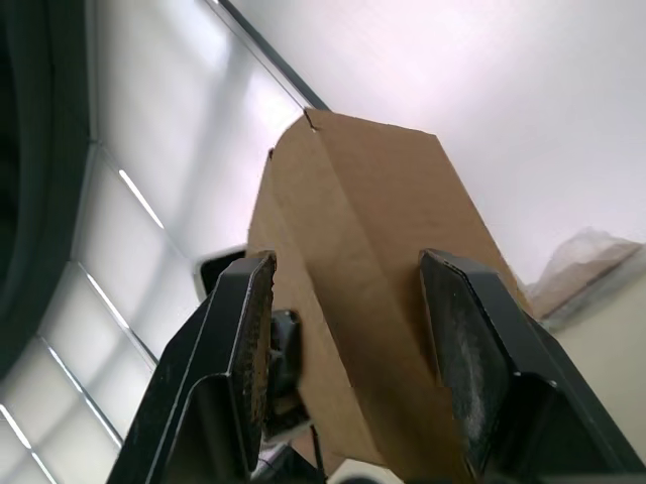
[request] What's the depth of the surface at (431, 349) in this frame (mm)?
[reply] approx. 89 mm
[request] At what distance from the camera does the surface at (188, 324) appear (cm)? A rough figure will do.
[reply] approx. 7 cm
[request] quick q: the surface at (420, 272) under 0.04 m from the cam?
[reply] no
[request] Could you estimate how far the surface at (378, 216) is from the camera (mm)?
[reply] approx. 103 mm
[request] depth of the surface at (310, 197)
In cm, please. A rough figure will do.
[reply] approx. 12 cm
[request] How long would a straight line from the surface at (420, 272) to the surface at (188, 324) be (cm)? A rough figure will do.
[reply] approx. 5 cm
